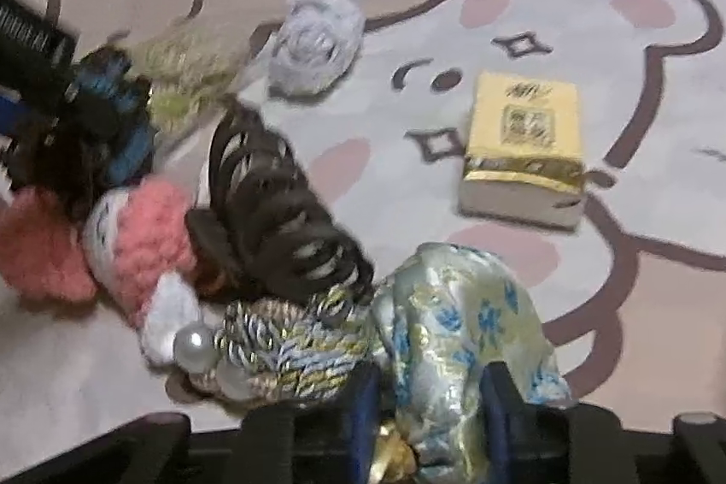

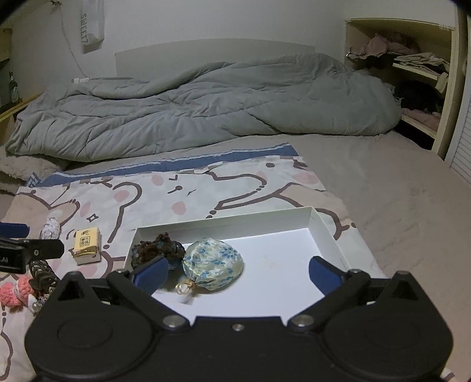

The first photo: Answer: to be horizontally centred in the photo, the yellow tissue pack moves left.
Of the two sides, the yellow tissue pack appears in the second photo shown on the left.
